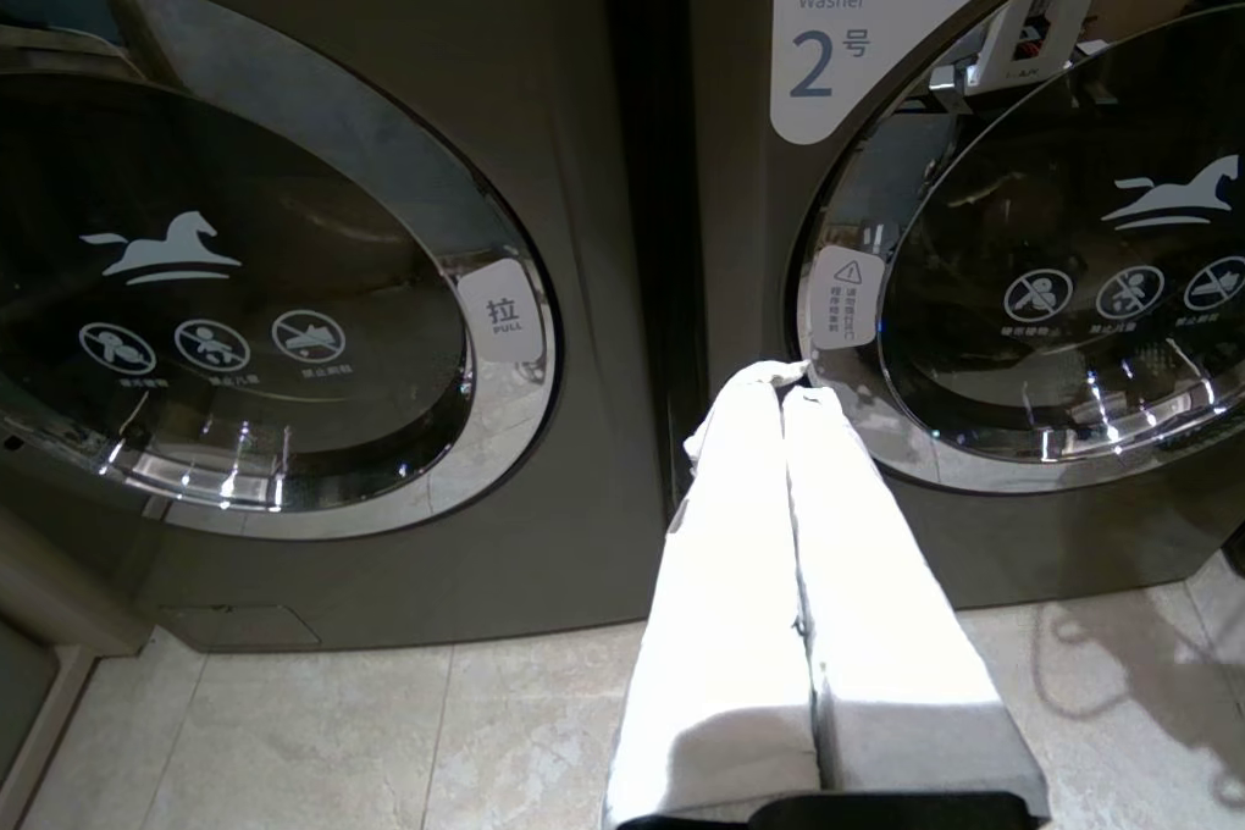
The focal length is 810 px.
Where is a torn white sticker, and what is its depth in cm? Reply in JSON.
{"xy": [848, 270], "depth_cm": 60.4}
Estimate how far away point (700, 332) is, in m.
0.699
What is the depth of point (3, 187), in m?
0.525
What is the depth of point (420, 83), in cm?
47.8
